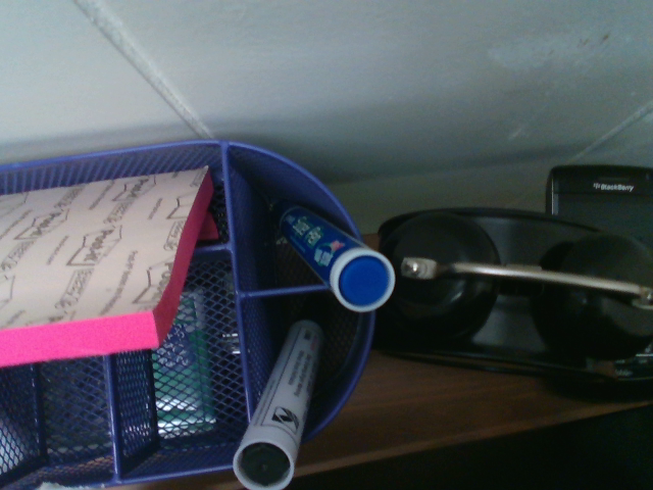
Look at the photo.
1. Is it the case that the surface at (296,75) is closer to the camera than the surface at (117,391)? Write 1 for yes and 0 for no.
1
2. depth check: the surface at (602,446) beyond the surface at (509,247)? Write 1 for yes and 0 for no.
1
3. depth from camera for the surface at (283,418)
18.3 cm
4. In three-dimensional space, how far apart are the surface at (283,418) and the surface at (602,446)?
16.8 cm
